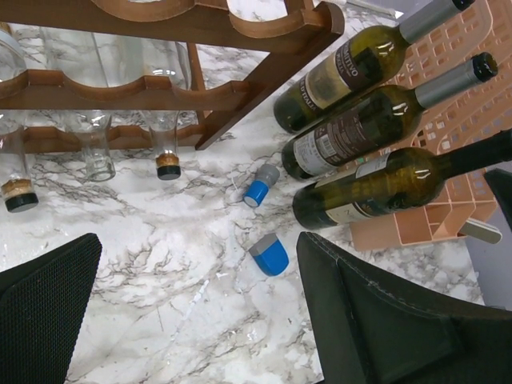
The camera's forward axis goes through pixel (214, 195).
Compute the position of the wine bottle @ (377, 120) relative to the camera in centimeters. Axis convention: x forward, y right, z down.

41.4, 19.5, -9.1

